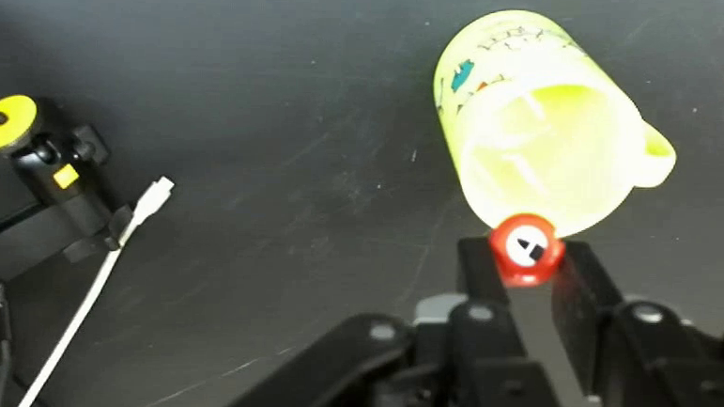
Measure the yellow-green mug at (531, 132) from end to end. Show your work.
Actual size ≈ 12.2 cm
Edge pixels: (450, 43), (606, 214)
Size in pixels = √((606 − 450)² + (214 − 43)²) = 231 px
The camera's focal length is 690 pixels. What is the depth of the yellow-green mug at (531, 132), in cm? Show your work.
Depth = focal length × actual size ÷ size in pixels = 690 × 12.2 ÷ 231 = 36.4 cm
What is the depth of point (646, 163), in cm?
34.3
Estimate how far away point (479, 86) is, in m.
0.319
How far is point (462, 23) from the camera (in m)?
0.376
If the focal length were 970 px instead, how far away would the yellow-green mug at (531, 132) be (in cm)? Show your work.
Depth = focal length × actual size ÷ size in pixels = 970 × 12.2 ÷ 231 = 51.2 cm
